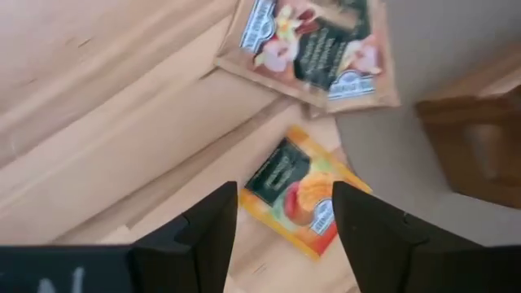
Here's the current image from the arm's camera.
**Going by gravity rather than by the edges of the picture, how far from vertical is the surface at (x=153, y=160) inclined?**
90°

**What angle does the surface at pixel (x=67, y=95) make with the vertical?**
89°

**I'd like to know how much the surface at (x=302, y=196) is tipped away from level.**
2°

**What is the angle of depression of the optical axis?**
80°

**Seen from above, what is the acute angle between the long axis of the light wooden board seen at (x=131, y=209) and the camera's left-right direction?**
32°

